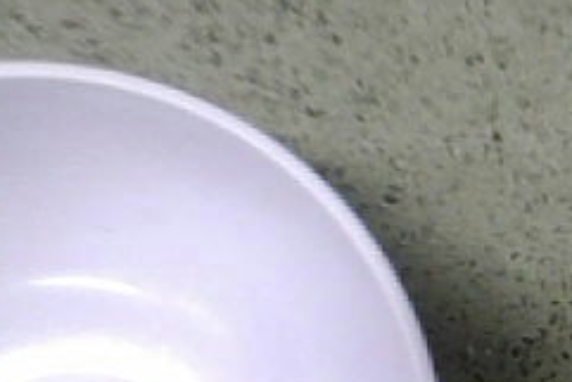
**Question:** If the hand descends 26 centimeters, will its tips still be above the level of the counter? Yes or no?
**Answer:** No.

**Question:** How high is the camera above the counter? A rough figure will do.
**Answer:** Approximately 24 centimeters.

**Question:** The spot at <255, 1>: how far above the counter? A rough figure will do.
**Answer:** Approximately 0 centimeters.

